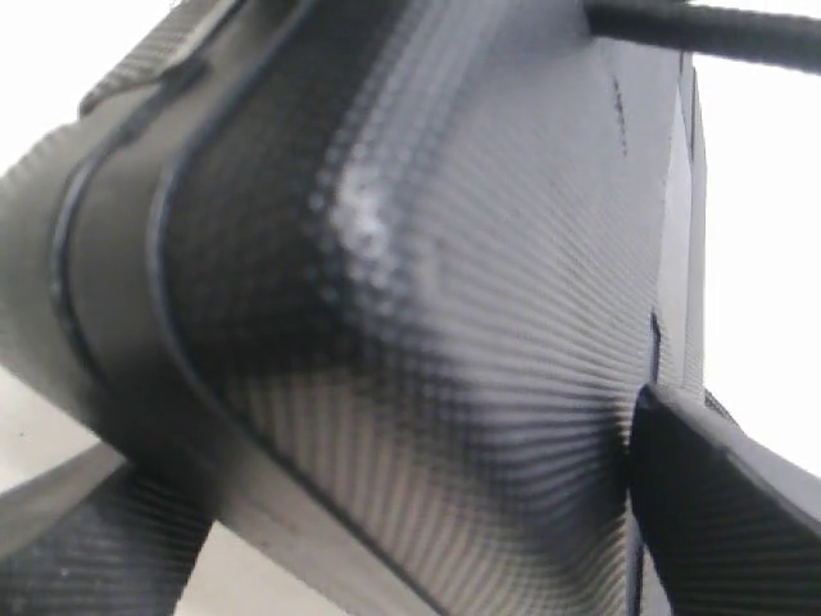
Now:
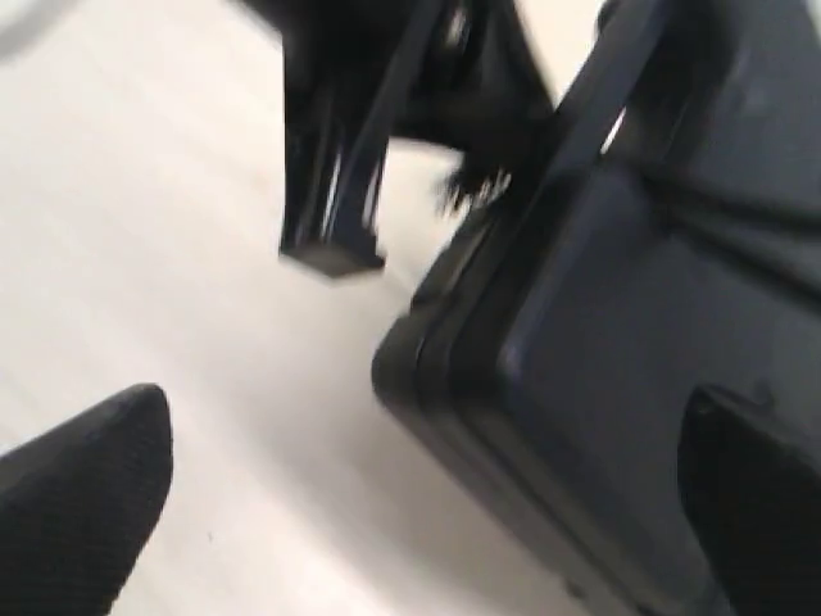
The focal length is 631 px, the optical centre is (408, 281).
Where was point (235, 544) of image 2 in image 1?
out of view
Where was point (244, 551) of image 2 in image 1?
out of view
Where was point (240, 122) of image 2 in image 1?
out of view
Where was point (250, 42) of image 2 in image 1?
out of view
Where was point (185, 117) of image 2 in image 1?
out of view
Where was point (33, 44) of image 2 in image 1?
out of view
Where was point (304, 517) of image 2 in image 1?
out of view
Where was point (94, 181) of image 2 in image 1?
out of view
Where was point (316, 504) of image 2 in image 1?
out of view
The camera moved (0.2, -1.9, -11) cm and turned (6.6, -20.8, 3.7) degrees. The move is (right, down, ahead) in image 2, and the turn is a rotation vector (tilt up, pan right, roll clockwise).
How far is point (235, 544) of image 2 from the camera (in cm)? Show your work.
Same point in image 1: out of view, so can't triangulate
Depth ~ 28.8 cm
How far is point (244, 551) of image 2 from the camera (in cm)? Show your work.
Same point in image 1: out of view, so can't triangulate
Depth ~ 28.7 cm
